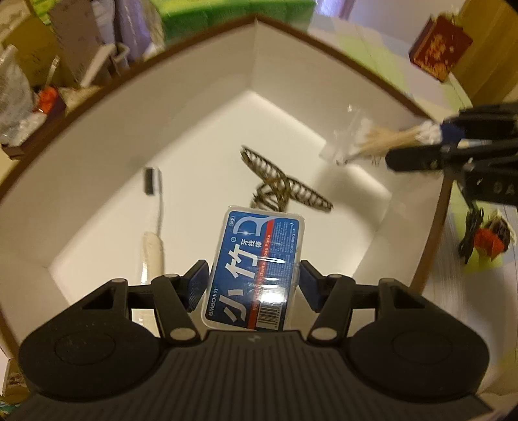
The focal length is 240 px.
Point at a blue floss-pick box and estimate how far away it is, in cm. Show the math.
Pixel: (254, 268)
Edge pixels: (214, 261), (297, 282)
Span in pixels = √((297 - 214)² + (282 - 261)²) = 86 px
Real span ≈ 5.1 cm
Distance from the camera = focal length × real span / span in pixels = 240 × 5.1 / 86 = 14.2 cm
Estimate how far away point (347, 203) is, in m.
0.248
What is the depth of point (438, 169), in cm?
12.1
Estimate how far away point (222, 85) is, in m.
0.249
